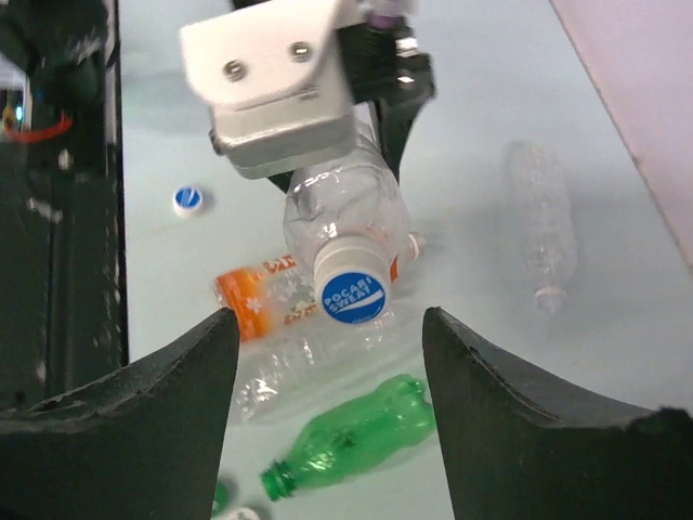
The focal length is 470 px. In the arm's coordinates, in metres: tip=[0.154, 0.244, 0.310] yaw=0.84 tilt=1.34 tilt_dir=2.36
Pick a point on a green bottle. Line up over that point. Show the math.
Green bottle: at (379, 423)
Where the gripper would land: (252, 425)
Gap right in the image ~ 0.103 m
Gap up in the image ~ -0.001 m
Image right, in the arm's axes = (cos(yaw), sin(yaw)) = (cos(0.84), sin(0.84)) = (0.667, 0.745)
Image up, in the arm's axes = (-sin(yaw), cos(yaw)) = (-0.745, 0.667)
Move = gap right * image right + gap up * image up = 0.103 * (0.667, 0.745) + (-0.001) * (-0.745, 0.667) = (0.069, 0.076) m
Goal = tip + move = (0.154, 0.244) + (0.069, 0.076) = (0.223, 0.320) m
Length of the move = sqrt(0.069**2 + 0.076**2) = 0.103 m
Already lined up (within 0.02 m)? 0.103 >= 0.02, so no
